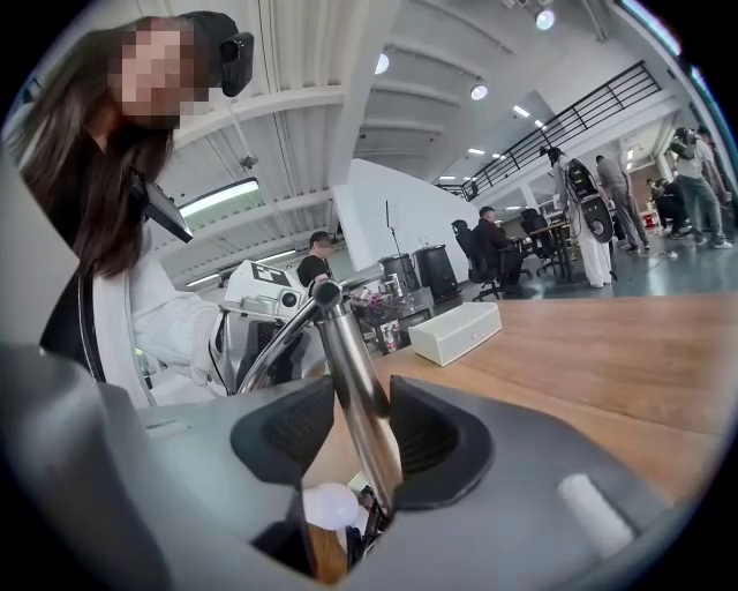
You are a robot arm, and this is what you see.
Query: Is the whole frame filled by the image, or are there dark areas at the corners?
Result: The corners are dark because the wide-angle view is rounded.
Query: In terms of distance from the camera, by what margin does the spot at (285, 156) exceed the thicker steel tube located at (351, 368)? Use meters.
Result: 1.74 meters.
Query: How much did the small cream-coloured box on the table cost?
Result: The photo can't tell.
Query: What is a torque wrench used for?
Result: It is used to tighten a bolt or nut to a set torque.
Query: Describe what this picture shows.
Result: A fisheye view from a gripper shows its dark jaws around a shiny metal tube near a wooden table, with a long-haired person wearing a headset close by and other people in a large industrial-style room.
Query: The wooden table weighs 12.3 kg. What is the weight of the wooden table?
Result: The wooden table weighs 12.3 kg.
